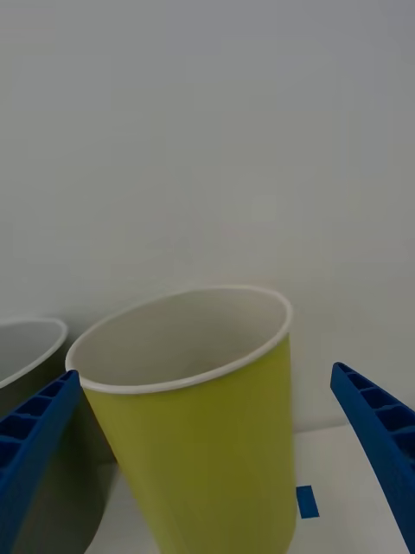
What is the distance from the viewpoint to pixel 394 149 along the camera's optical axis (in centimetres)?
35.5

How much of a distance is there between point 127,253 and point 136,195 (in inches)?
2.52

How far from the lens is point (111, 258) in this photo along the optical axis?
378 millimetres

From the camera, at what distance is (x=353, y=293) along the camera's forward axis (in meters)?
0.402

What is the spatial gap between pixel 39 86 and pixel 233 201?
22.4 centimetres

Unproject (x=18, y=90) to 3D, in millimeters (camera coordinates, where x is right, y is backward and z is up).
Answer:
(-186, -333, 186)

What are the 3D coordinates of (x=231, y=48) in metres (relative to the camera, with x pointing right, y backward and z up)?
(0.024, -0.327, 0.223)

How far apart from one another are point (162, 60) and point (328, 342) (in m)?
0.364

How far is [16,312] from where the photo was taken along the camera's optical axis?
39.3cm

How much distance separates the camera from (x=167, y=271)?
384 mm

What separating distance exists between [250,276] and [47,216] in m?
0.233

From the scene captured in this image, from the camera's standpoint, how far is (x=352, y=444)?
428 mm

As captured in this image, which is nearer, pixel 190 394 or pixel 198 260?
pixel 190 394

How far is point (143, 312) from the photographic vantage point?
384mm

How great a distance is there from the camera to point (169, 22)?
0.320m

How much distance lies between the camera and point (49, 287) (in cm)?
38.6

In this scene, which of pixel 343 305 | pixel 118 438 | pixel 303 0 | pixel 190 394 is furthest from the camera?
pixel 343 305

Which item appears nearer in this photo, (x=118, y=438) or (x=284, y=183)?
(x=118, y=438)

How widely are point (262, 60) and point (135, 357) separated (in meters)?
0.333

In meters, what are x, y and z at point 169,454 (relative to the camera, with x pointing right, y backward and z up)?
(-0.028, -0.250, -0.131)

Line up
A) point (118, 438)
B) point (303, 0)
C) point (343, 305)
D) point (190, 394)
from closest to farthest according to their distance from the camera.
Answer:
1. point (190, 394)
2. point (118, 438)
3. point (303, 0)
4. point (343, 305)

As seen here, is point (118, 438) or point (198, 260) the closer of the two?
point (118, 438)

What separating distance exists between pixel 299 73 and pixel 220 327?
0.905 ft
